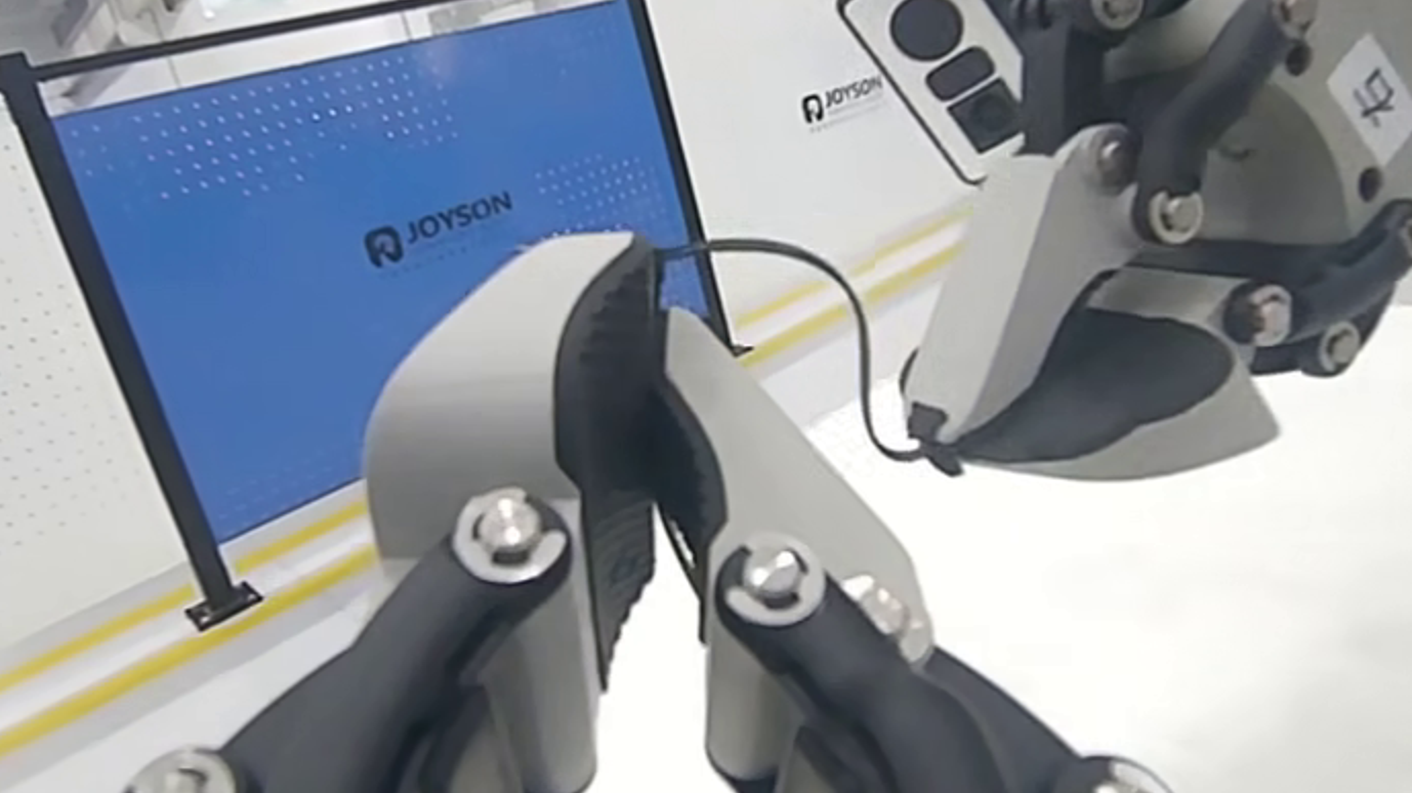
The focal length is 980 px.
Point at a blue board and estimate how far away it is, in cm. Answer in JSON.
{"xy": [289, 226], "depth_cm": 209.4}
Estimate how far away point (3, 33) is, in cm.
646.9
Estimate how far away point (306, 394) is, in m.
2.13
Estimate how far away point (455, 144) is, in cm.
230.1
